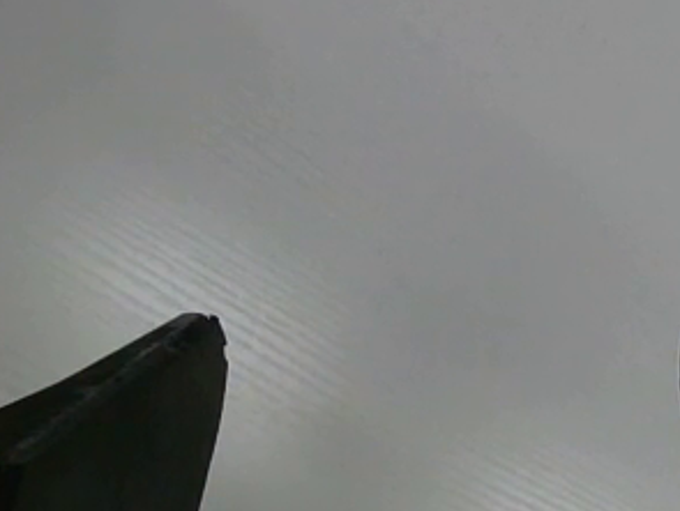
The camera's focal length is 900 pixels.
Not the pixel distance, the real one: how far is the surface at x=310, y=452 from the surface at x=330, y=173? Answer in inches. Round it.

Roughly 4 inches in a straight line.

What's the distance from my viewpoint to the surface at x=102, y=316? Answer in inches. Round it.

Close to 13 inches.

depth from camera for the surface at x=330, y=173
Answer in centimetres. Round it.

Depth: 36 centimetres.

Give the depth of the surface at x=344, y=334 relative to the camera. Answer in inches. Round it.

The surface at x=344, y=334 sits about 14 inches away.

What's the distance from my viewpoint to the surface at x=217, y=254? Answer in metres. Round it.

It's about 0.35 metres away.

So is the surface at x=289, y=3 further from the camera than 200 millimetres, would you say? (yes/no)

Yes

